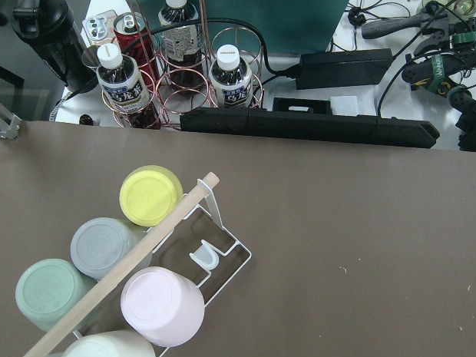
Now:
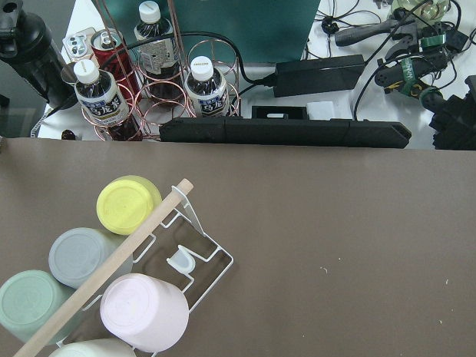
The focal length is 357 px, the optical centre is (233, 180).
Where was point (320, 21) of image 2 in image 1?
[347, 12]
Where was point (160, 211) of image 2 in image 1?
[185, 205]
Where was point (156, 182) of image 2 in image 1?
[177, 173]
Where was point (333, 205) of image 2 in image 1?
[355, 204]
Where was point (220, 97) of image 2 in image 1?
[245, 87]
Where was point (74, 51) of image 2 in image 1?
[94, 34]
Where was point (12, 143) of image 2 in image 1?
[31, 126]
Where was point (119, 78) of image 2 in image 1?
[141, 64]
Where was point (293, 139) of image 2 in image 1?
[317, 134]
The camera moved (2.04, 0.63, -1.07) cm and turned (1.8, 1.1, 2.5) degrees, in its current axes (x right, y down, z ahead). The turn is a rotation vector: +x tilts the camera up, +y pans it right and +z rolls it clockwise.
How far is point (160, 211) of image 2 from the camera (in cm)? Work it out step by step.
Match in image 1: (185, 205)
Lens distortion: small
Corrected for the turn = (185, 205) rotated by (-1.8, -1.1, -2.5) degrees = (179, 219)
Parallax in x = 179 - 160 = 19 px
Pixels from centre = 179 - 233 = -54 px
Depth = (focal length × move right - pixels from centre × move ahead) / parallax = (357 × 2.04 - (-54) × (-1.07)) / 19 = (728.28 - 57.78) / 19 = 670.5 / 19 = 35.3 cm
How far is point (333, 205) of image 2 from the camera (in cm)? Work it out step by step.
Match in image 1: (355, 204)
Lens distortion: small
Corrected for the turn = (355, 204) rotated by (-1.8, -1.1, -2.5) degrees = (349, 210)
Parallax in x = 349 - 333 = 16 px
Pixels from centre = 349 - 233 = 116 px
Depth = (focal length × move right - pixels from centre × move ahead) / parallax = (357 × 2.04 - 116 × (-1.07)) / 16 = (728.28 - (-124.12)) / 16 = 852.4 / 16 = 53.3 cm
